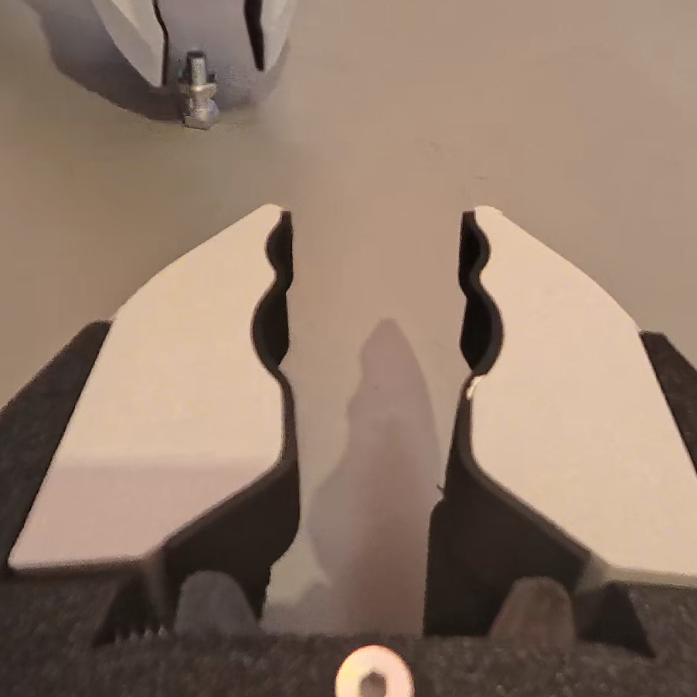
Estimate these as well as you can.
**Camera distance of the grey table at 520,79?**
10.9 inches

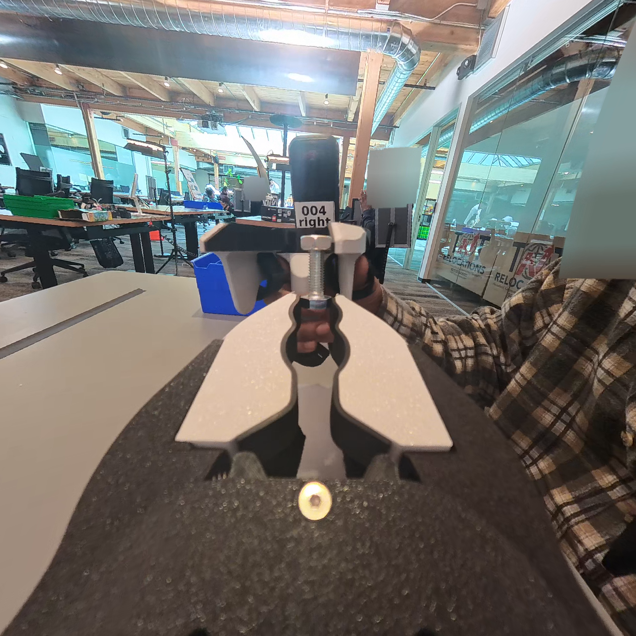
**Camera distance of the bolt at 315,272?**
5.1 inches

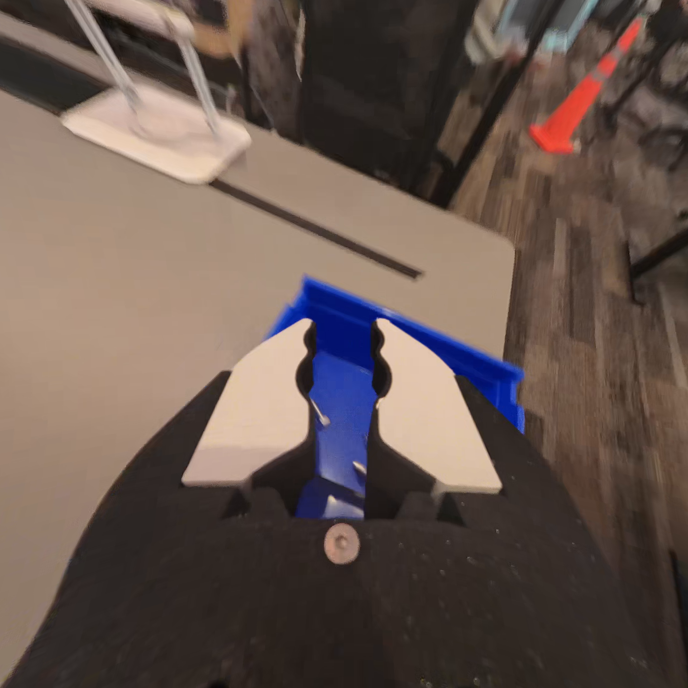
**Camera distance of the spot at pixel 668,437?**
51.2 inches

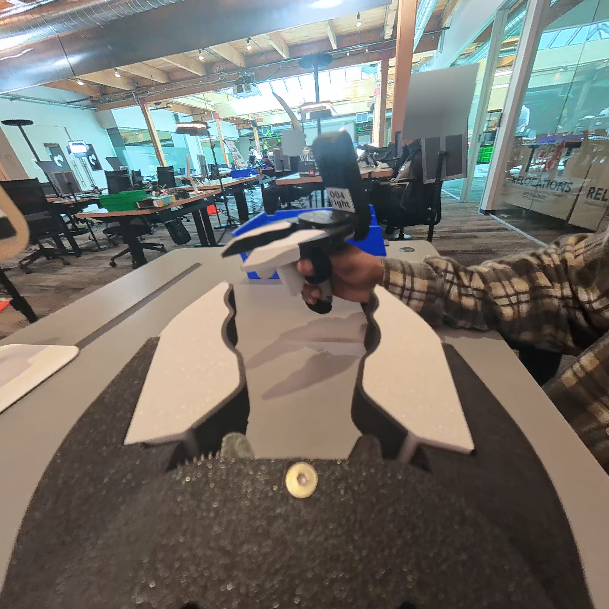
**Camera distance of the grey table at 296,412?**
9.9 inches

